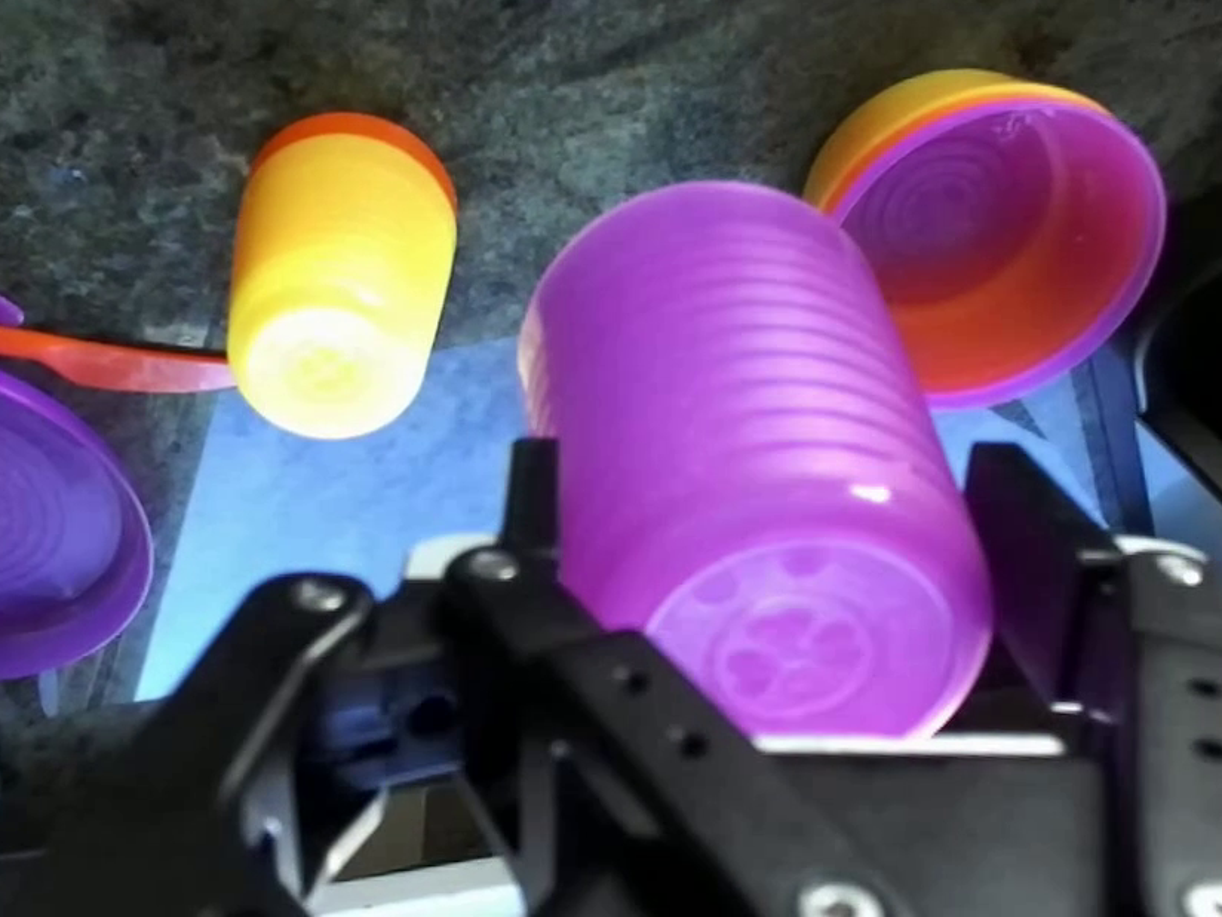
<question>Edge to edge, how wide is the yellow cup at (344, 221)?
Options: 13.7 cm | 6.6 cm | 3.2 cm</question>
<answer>6.6 cm</answer>
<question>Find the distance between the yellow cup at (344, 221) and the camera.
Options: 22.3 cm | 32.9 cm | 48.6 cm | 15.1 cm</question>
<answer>32.9 cm</answer>
